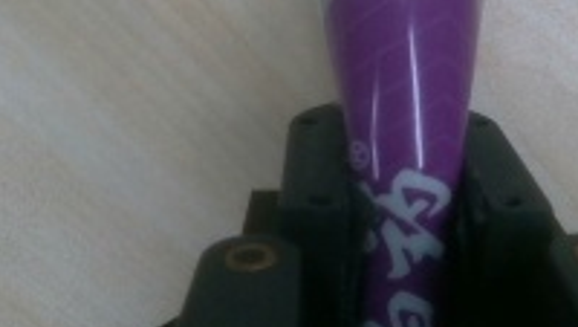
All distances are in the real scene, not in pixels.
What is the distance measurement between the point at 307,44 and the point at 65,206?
0.177ft

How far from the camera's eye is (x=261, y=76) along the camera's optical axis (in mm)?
112

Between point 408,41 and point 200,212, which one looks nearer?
point 408,41

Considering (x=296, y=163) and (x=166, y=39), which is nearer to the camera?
(x=296, y=163)

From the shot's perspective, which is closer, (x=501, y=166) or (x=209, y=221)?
(x=501, y=166)

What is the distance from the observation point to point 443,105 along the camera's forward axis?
0.257ft

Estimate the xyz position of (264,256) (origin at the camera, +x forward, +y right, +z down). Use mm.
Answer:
(71, -3, 10)

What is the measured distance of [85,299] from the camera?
0.408 ft

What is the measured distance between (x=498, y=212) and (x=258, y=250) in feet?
0.09

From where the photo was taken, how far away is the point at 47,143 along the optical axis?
116 mm

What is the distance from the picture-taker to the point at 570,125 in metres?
0.11

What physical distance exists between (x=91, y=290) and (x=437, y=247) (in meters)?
0.07

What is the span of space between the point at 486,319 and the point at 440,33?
0.04 meters

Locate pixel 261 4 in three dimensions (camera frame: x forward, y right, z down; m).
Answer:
(0.109, -0.005, -0.028)

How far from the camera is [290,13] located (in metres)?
0.11

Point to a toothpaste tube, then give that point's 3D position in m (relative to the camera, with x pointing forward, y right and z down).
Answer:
(408, 13), at (0.076, 0.015, -0.019)

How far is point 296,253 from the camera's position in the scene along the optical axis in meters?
0.07

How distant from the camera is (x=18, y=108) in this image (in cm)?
11.5
